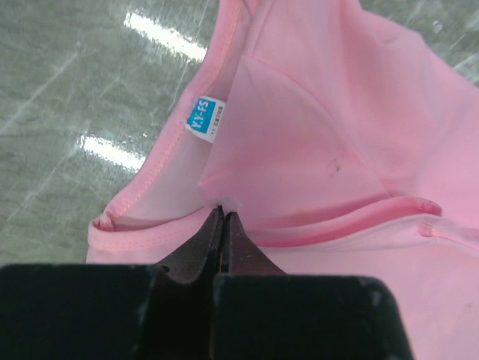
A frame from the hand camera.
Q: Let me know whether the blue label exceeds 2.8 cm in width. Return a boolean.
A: False
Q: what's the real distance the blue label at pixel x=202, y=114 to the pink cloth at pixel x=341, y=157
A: 10 cm
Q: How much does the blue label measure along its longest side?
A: 2 cm
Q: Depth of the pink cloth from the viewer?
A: 19 cm
